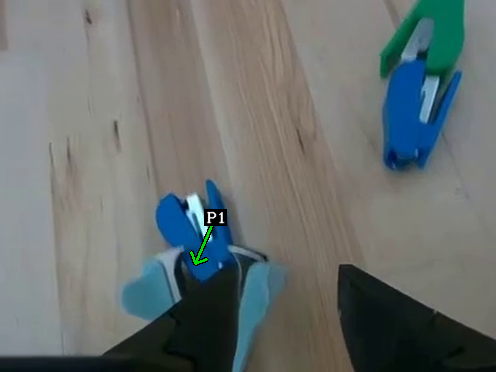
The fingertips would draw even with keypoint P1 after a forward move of 1 inch.
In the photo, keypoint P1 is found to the left of the gripper.
